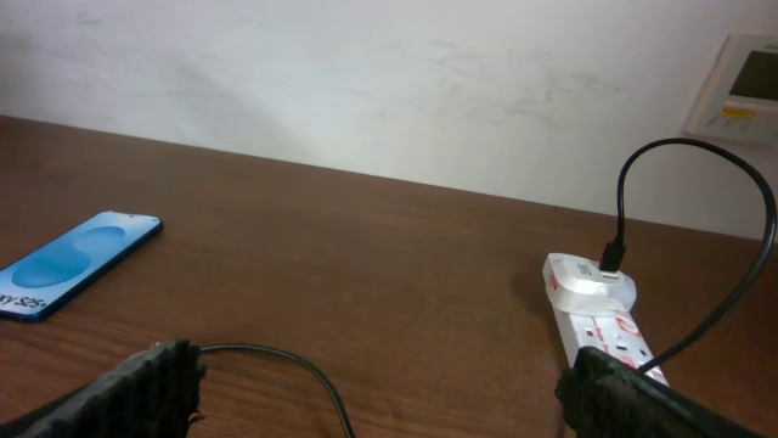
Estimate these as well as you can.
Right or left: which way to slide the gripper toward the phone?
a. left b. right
a. left

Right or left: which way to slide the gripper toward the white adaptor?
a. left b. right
b. right

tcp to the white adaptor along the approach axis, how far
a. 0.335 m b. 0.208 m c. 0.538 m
b. 0.208 m

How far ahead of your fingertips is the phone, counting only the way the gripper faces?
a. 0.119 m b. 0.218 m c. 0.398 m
b. 0.218 m

